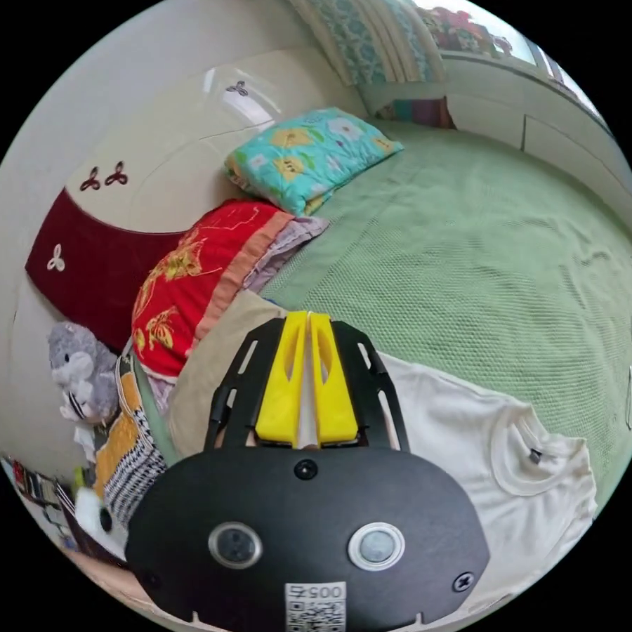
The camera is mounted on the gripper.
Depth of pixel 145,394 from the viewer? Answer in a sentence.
It's roughly 38.1 centimetres from the lens.
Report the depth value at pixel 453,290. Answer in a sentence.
It's about 24.9 centimetres away.
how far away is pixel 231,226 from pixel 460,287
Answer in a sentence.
They're about 46.1 centimetres apart.
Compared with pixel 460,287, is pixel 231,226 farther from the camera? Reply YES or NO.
YES
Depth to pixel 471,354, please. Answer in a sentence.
I'd say 20.1 centimetres.
